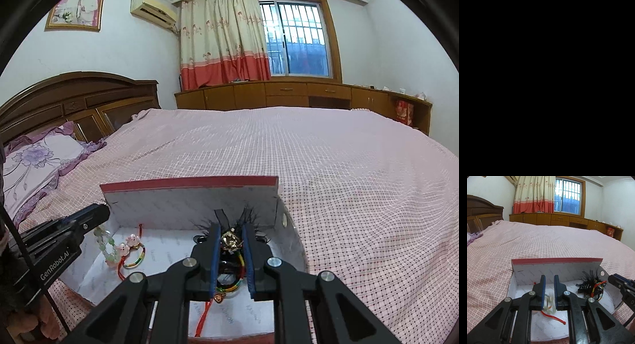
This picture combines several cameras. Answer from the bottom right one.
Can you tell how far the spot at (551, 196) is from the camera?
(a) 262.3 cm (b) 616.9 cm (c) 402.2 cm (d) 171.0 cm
(d)
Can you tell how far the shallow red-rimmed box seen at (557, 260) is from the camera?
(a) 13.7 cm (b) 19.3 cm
(b)
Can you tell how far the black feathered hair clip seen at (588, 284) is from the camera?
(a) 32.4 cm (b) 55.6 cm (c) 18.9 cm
(c)
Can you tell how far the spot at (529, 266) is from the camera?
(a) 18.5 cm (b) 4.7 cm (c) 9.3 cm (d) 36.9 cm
(a)
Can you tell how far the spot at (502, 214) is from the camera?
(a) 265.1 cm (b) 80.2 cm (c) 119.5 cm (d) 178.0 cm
(c)
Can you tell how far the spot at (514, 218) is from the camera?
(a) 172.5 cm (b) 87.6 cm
(a)
